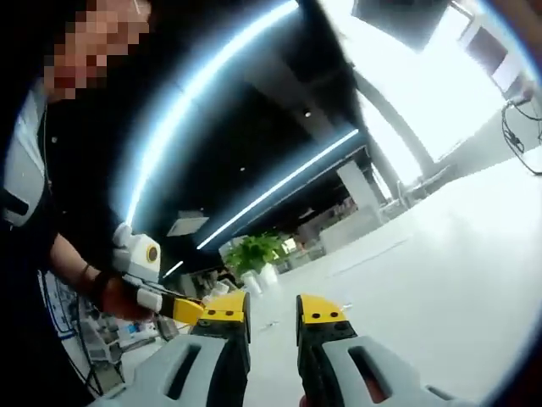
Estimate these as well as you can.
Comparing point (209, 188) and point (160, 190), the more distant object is point (209, 188).
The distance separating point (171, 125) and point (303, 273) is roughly 2.10 metres.
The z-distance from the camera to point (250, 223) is 5.50 metres.
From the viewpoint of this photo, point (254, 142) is 2.88 metres away.
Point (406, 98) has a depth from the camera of 1.21 metres.
